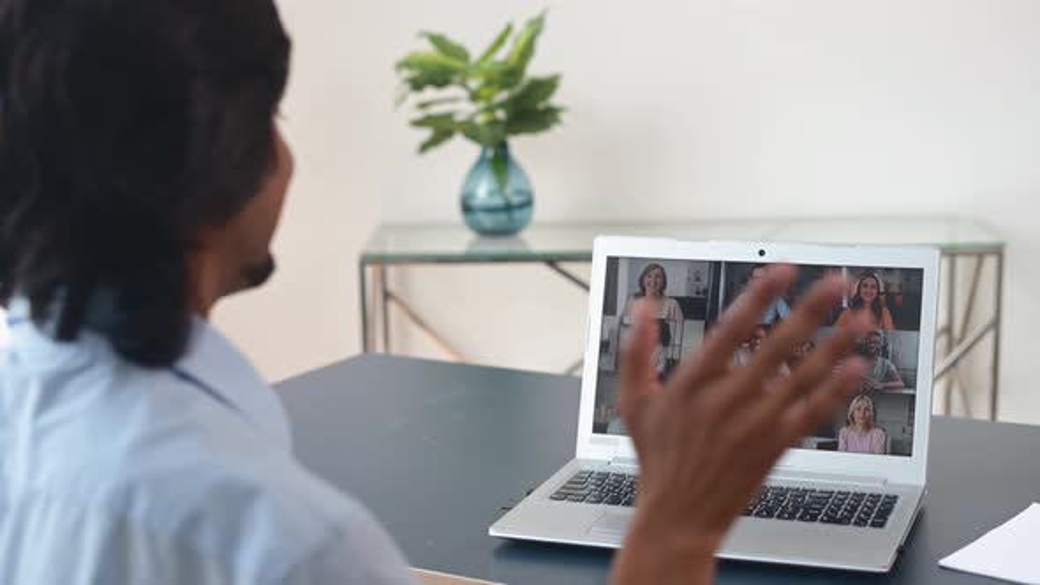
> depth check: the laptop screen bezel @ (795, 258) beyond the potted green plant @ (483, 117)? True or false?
false
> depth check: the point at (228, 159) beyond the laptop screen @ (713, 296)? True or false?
false
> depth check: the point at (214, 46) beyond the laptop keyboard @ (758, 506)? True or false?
false
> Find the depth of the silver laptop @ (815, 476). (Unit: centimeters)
213.7cm
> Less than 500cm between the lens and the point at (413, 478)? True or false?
true
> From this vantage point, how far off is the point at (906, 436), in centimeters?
211.7cm
